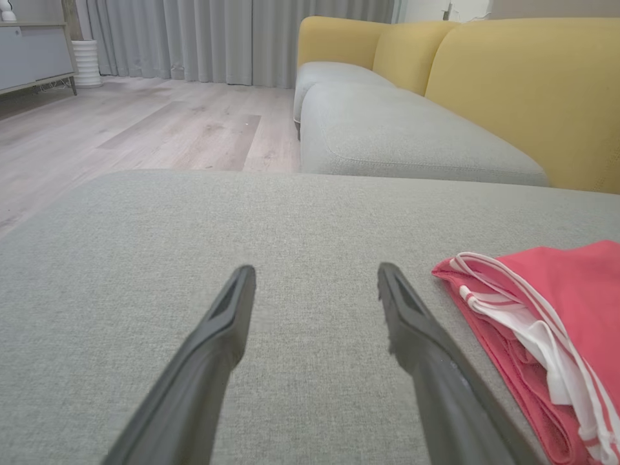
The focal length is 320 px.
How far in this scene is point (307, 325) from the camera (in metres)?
0.227

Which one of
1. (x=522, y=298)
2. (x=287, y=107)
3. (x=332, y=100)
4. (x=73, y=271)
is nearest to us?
(x=522, y=298)

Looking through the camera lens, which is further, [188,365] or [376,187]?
[376,187]

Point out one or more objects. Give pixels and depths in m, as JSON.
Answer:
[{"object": "garment", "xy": [599, 349], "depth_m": 0.184}]

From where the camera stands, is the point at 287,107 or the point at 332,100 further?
the point at 287,107

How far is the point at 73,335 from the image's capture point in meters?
0.211

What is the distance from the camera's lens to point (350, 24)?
262.4 cm

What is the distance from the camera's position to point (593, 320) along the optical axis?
0.664ft

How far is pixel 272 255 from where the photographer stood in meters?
0.290

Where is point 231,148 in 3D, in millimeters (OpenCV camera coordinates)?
(-420, -452, 1716)

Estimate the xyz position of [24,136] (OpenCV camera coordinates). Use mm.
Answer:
(-1509, -509, 1646)

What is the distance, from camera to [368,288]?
261 mm

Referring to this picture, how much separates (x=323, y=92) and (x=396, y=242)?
3.857 ft

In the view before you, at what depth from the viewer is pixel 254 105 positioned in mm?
2694

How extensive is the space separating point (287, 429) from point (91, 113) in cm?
261.0

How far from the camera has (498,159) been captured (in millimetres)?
736

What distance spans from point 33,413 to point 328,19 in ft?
10.272

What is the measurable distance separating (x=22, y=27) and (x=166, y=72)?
168.1 centimetres
